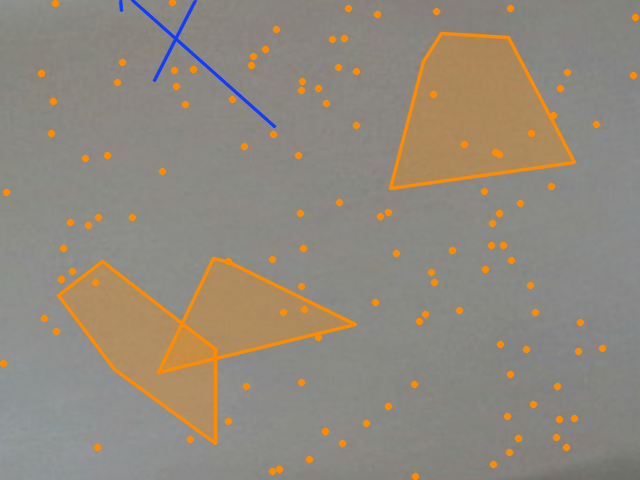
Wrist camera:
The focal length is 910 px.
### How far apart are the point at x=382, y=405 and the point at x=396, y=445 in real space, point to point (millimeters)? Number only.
18

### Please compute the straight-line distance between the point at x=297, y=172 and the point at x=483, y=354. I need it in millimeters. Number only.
109

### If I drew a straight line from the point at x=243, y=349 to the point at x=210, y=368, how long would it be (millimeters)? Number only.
17

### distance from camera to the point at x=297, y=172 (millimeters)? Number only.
394

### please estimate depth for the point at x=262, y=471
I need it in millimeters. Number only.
380

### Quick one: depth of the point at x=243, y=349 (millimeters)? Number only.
389

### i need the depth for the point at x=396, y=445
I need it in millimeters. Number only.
370

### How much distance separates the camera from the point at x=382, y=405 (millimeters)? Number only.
373

